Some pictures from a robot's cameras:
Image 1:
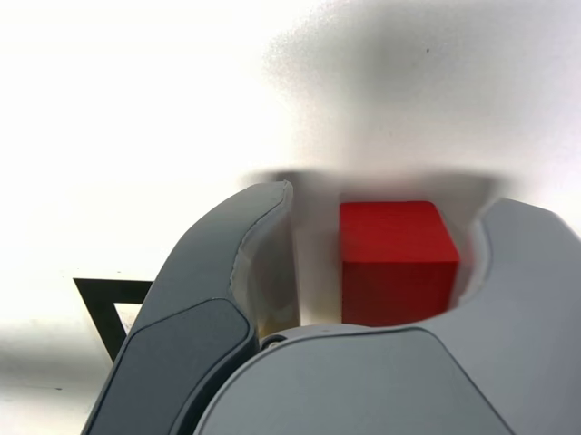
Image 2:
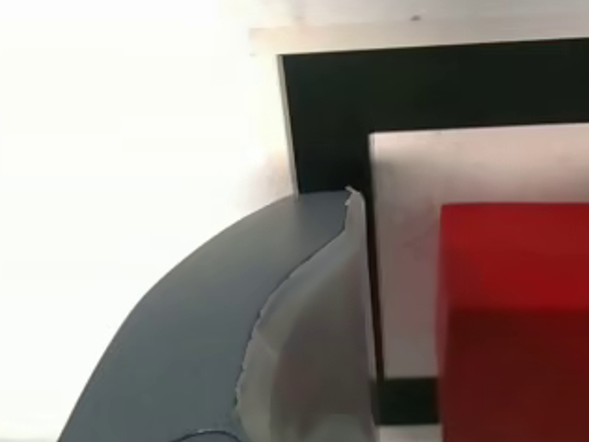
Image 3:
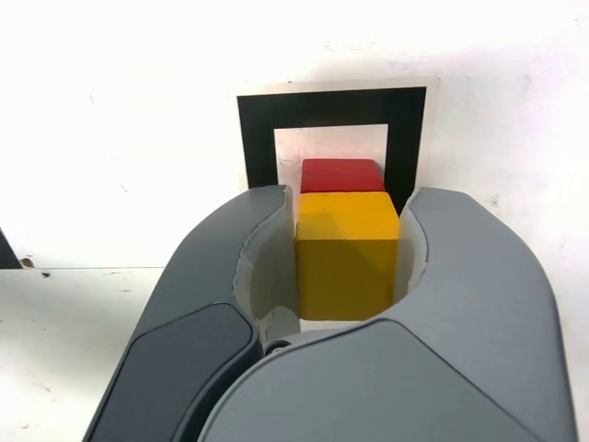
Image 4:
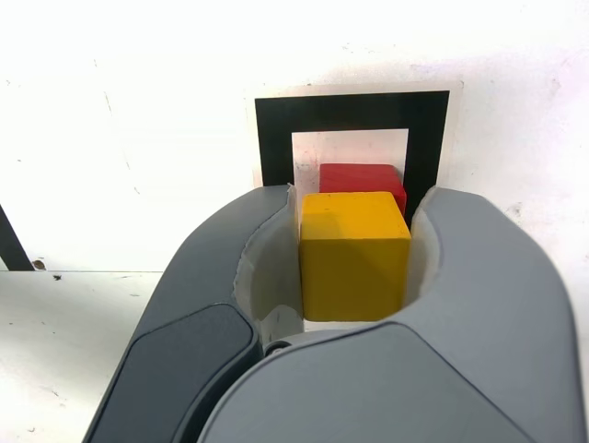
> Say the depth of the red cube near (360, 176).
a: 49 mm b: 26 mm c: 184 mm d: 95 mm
c
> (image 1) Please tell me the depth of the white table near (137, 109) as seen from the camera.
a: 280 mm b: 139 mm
b
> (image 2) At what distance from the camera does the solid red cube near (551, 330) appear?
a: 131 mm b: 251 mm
a
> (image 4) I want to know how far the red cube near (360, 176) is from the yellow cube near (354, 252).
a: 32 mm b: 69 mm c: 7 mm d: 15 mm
b
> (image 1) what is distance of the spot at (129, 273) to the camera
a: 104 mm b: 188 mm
b
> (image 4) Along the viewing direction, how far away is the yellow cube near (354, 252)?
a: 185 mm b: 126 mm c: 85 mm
b
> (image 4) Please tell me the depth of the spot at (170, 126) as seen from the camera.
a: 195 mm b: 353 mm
a
